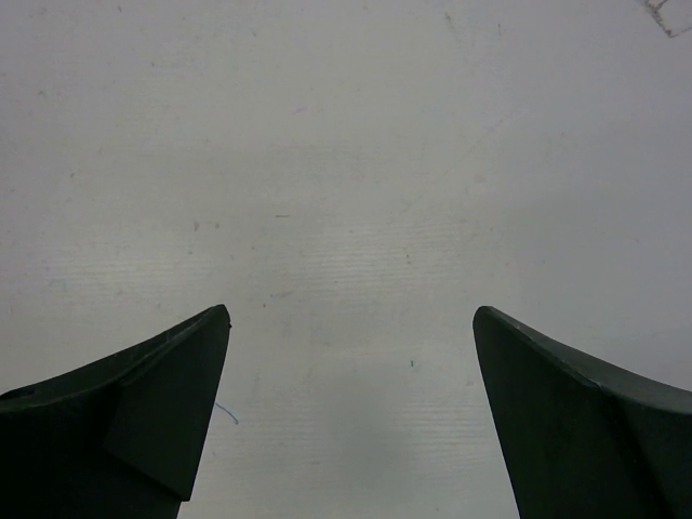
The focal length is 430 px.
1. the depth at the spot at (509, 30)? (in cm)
It's about 33 centimeters away.
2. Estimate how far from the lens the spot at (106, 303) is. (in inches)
Its depth is about 12 inches.
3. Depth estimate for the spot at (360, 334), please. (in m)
Close to 0.30 meters.
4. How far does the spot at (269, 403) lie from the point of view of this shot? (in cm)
Approximately 30 centimeters.
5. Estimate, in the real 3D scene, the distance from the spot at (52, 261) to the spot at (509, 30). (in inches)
About 15 inches.
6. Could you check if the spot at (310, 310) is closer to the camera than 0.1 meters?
no
